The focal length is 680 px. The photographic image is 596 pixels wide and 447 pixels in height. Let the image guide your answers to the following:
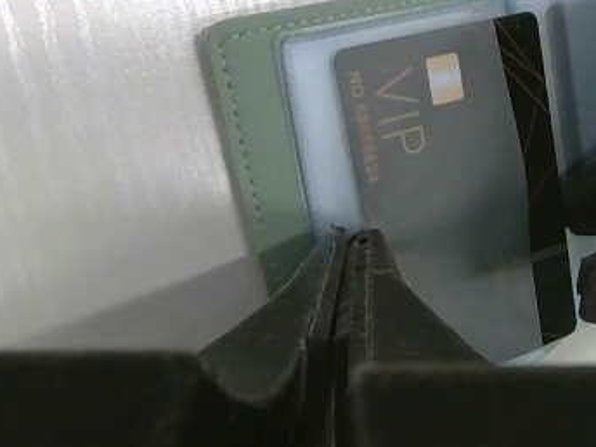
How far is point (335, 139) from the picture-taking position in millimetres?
148

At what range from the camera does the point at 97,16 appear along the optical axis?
0.13 m

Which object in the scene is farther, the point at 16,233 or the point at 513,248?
the point at 513,248

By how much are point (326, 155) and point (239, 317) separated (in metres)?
0.04

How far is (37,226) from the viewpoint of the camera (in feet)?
0.43

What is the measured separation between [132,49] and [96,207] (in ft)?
0.10

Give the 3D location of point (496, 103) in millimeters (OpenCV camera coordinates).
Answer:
(48, -29, 159)

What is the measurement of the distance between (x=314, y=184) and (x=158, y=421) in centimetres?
11.5

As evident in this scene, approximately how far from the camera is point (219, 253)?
14.7 cm

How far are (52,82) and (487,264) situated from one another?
105 mm

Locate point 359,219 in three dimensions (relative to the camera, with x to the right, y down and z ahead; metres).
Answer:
(0.014, -0.001, 0.153)

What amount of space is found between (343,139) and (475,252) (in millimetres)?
45

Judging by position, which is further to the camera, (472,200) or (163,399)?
(472,200)

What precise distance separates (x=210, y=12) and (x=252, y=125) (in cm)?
2.5

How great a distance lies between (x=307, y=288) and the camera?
0.11 m

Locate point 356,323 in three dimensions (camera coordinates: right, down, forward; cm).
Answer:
(0.8, 1.3, 9.2)

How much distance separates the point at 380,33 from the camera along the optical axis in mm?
148

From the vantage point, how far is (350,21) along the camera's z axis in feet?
0.49

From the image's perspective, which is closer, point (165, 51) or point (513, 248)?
point (165, 51)

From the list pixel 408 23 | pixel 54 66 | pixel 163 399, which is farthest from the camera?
pixel 408 23

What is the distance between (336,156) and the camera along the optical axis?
14.9cm

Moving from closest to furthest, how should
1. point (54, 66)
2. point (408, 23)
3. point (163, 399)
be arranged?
point (163, 399), point (54, 66), point (408, 23)

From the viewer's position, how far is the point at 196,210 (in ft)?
0.47
